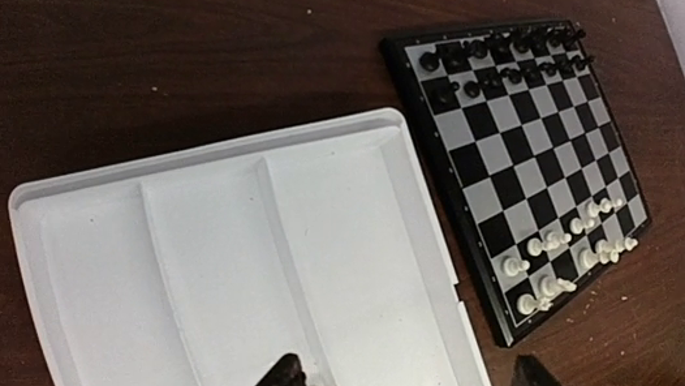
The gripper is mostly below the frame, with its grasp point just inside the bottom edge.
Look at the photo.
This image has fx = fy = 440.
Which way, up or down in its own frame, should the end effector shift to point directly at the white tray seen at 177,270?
down

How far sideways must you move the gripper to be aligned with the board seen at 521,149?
10.4 cm to the right

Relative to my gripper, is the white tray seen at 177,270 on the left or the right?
left

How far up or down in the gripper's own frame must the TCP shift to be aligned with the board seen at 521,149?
7.8 cm down

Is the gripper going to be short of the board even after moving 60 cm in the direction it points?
no

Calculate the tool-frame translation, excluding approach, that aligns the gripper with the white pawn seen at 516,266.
8.9 cm to the right, then 14.6 cm down

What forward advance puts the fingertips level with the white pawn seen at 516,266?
21.7 cm

